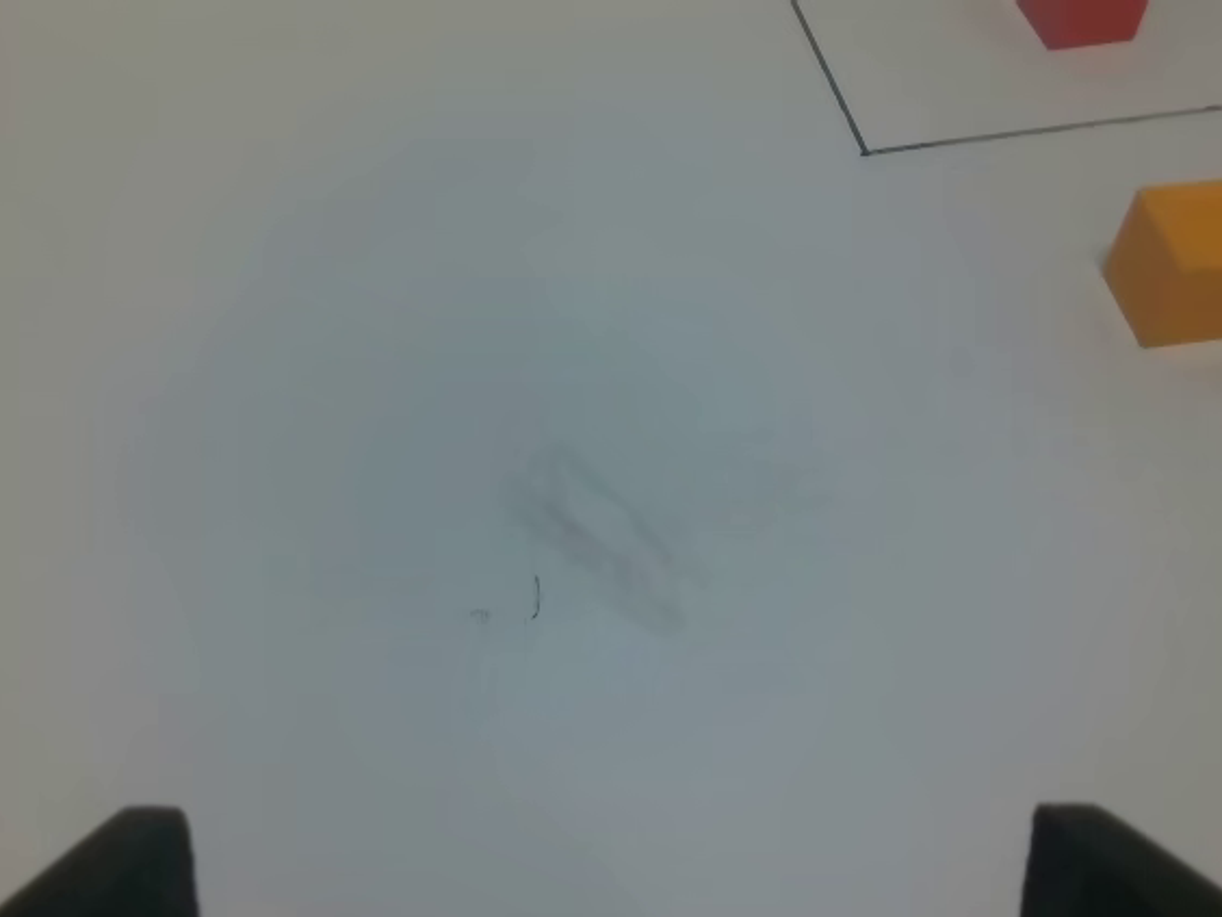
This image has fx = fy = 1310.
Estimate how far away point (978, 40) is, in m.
0.568
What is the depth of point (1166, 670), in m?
0.397
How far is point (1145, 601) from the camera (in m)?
0.411
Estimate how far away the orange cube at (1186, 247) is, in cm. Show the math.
True size ≈ 5.5 cm
Edges: (1181, 184), (1194, 342)
Size in pixels = √((1194 − 1181)² + (342 − 184)²) = 159 px
Depth = focal length × true size / size in pixels = 1310 × 5.5 / 159 = 45.3 cm
